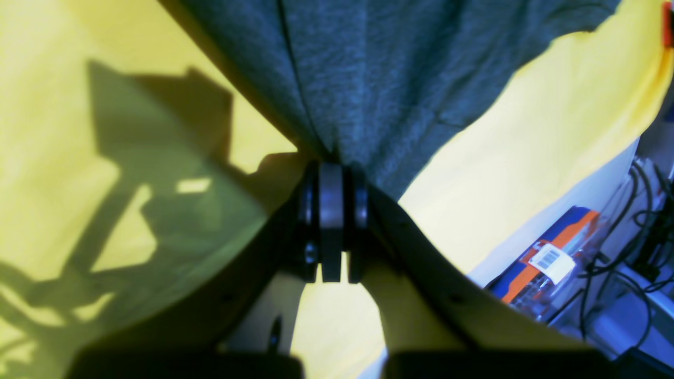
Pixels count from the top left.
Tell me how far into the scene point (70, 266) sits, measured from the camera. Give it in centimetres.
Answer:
Point (70, 266) sits about 10.4 centimetres away.
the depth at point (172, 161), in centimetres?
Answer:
I'd say 10.5 centimetres.
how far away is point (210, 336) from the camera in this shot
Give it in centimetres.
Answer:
I'd say 4.8 centimetres.
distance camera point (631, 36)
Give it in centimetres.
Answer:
Its depth is about 23.7 centimetres.
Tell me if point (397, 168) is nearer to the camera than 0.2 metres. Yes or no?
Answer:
yes
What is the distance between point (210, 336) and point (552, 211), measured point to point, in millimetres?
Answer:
About 404 millimetres apart.
